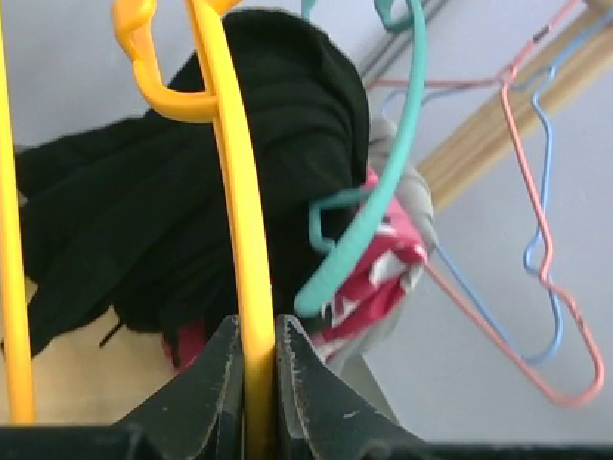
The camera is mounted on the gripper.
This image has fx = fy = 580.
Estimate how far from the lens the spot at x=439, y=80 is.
About 914 mm.
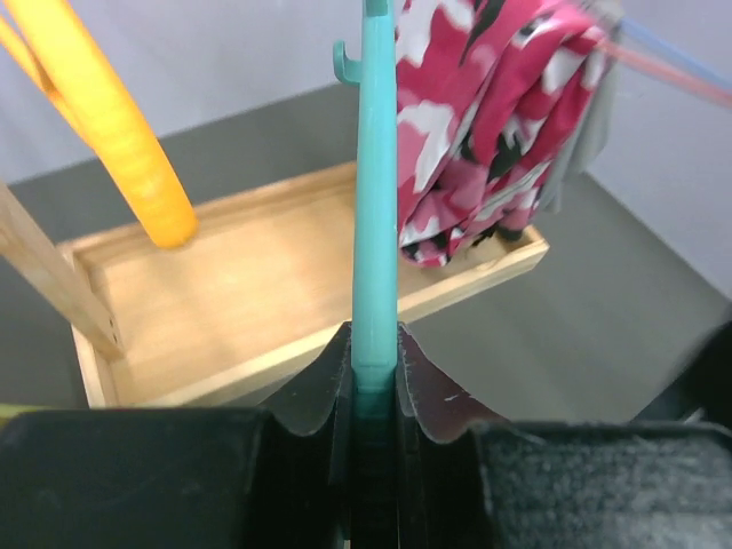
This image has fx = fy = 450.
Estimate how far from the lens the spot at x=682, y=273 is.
About 681 mm.
